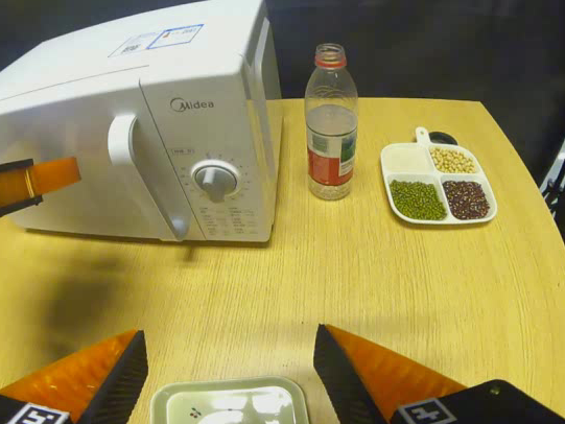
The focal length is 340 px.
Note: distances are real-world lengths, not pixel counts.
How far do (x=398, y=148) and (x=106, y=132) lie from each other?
1.257 ft

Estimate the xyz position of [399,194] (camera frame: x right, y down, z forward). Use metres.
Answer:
(0.149, -0.023, 0.403)

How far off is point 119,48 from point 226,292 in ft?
1.057

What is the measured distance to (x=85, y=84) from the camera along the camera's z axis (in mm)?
221

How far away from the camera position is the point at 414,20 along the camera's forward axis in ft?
1.626

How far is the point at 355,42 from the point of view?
1.795 feet

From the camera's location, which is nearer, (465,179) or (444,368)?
(444,368)

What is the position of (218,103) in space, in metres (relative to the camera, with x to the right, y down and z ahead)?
(-0.045, -0.091, 0.231)

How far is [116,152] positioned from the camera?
233 millimetres

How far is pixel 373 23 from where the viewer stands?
514 mm

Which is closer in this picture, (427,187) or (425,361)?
(425,361)

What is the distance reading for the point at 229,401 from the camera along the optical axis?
267mm

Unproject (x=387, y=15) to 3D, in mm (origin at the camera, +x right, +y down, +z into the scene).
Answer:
(215, -404, 496)

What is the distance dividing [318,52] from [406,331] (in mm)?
318

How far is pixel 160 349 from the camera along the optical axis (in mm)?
314

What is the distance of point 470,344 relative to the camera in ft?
0.915

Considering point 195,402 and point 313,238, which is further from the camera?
point 313,238

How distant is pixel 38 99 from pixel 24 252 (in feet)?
1.070

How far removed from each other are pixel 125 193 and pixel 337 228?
0.249m

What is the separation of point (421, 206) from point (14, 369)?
22.58 inches

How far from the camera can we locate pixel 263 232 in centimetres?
36.1
